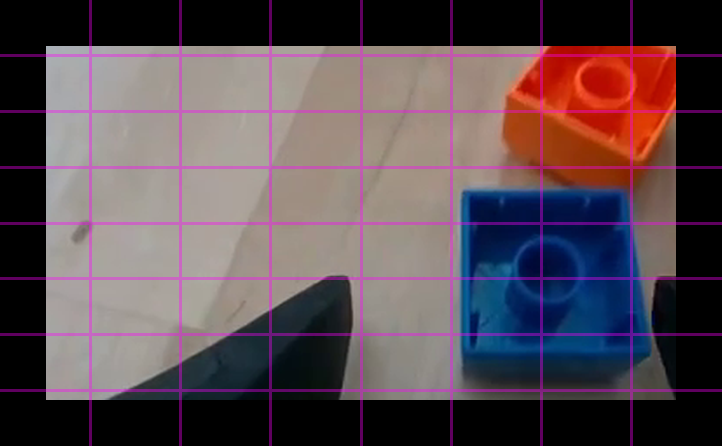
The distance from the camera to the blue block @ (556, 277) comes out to 10 cm.
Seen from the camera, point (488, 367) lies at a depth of 11 cm.
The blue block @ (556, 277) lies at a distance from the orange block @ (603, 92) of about 5 cm.
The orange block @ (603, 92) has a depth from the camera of 12 cm.
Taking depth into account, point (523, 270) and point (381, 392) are 4 cm apart.
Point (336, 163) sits 14 cm from the camera.
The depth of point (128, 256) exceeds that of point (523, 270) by 4 cm.
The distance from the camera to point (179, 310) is 13 cm.
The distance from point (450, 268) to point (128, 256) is 7 cm.
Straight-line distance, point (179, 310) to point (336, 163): 5 cm.
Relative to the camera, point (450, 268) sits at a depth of 13 cm.
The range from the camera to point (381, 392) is 12 cm.
